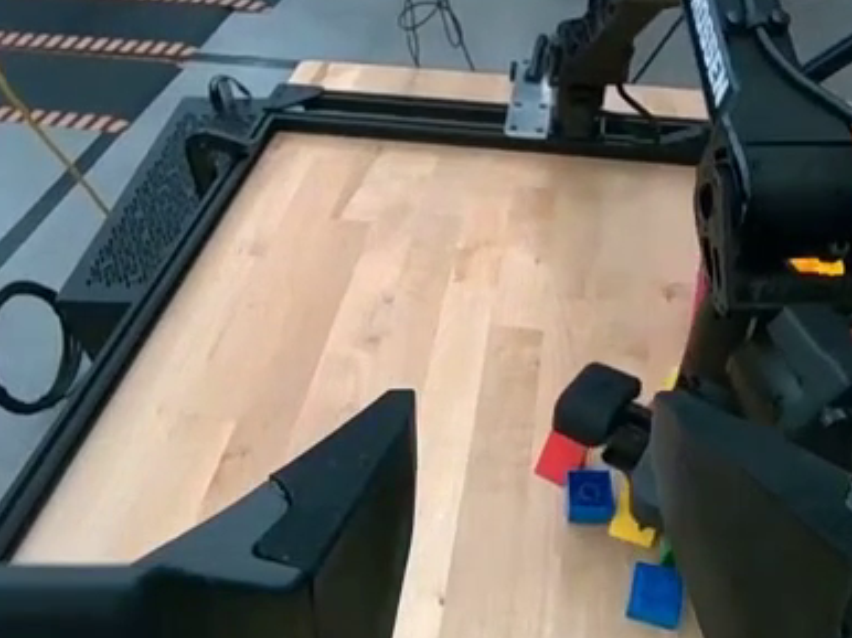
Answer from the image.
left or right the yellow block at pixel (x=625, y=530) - right
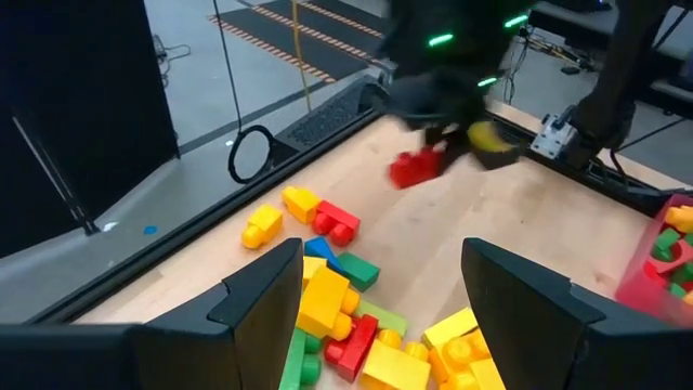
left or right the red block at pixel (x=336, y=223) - left
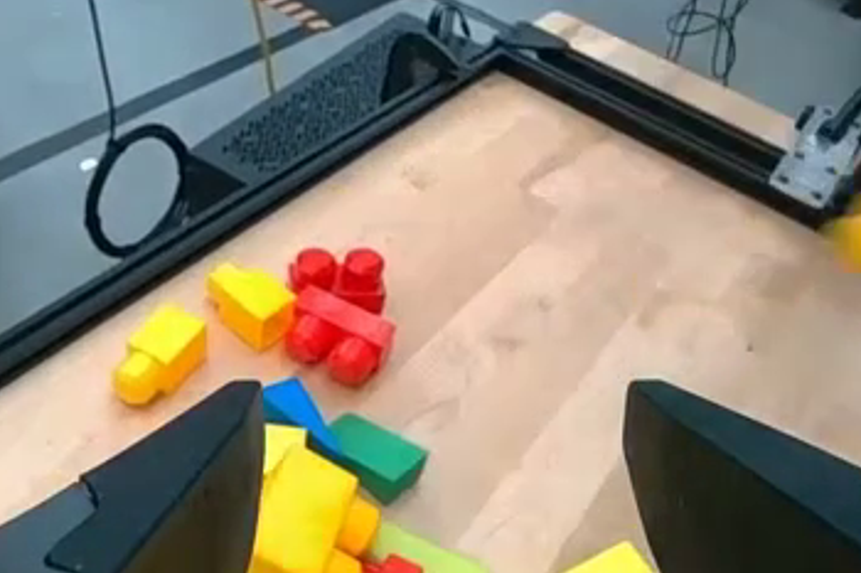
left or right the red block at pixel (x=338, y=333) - left
